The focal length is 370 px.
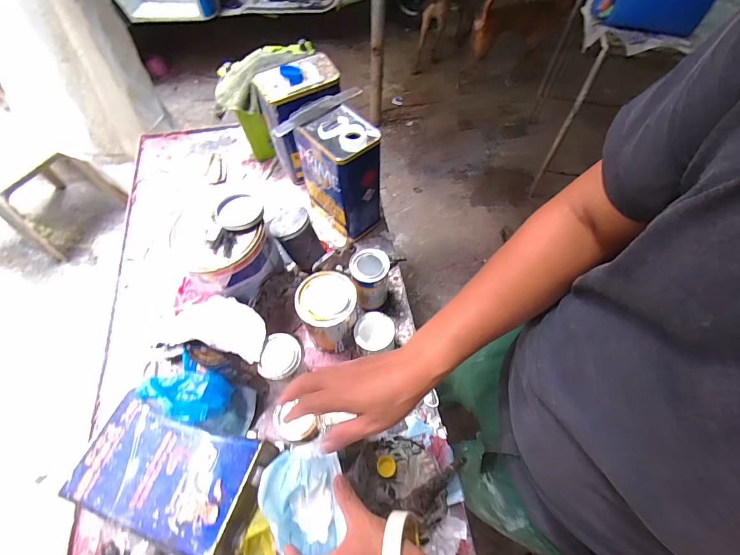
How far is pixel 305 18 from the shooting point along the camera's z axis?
2.379 meters

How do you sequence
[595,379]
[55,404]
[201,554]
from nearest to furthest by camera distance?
[595,379] < [201,554] < [55,404]

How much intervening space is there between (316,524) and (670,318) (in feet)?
1.408

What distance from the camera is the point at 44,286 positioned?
5.444 ft

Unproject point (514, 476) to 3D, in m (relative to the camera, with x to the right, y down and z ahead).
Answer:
(0.189, 0.260, 0.485)

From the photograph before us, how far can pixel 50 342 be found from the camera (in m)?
1.512

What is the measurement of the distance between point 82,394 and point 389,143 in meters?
1.836

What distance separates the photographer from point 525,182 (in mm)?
1900

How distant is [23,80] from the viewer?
3.959 feet

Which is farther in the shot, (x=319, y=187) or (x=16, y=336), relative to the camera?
(x=16, y=336)

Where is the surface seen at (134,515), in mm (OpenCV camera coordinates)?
(-318, 321, 499)

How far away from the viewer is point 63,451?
1.313m

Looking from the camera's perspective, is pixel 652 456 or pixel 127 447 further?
pixel 127 447

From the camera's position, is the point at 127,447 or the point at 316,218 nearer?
the point at 127,447

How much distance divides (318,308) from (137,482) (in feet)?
1.153

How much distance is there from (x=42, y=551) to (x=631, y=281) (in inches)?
71.44

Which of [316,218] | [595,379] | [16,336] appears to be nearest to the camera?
[595,379]

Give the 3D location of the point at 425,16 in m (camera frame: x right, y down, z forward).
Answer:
(0.313, -1.483, 2.102)

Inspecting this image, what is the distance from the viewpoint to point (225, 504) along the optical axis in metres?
0.501

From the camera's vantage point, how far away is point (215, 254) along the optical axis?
1.972 ft

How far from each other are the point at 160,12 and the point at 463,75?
5.844ft

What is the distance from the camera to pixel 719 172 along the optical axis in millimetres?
220

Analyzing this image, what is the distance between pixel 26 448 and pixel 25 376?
30.2 centimetres
